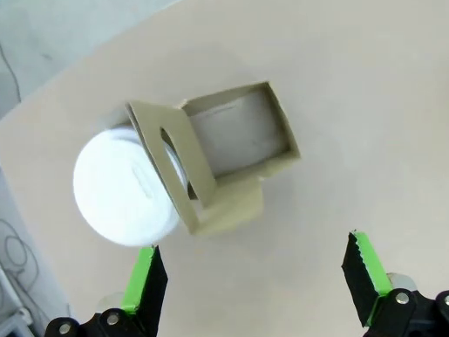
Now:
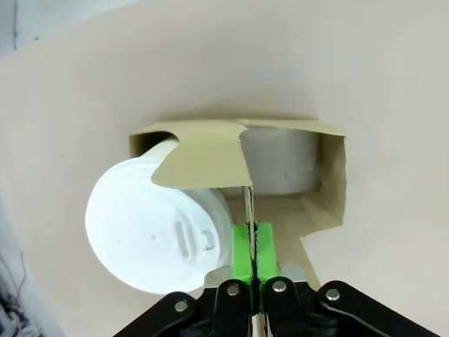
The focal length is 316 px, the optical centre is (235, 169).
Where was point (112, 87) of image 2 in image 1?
[99, 113]
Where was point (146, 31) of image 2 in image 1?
[115, 63]
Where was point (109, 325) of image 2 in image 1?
hidden
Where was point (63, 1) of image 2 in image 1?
[58, 71]
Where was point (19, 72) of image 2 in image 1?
[24, 121]
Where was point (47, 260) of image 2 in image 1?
[73, 278]
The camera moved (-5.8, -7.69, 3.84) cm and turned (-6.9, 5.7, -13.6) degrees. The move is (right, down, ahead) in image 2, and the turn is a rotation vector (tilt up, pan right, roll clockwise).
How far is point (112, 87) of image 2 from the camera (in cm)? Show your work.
In image 1: (99, 113)
Lens distortion: too large to triangulate
Depth ≈ 32.9 cm
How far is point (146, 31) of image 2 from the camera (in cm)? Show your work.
In image 1: (115, 63)
Lens distortion: too large to triangulate
Depth ≈ 31.5 cm
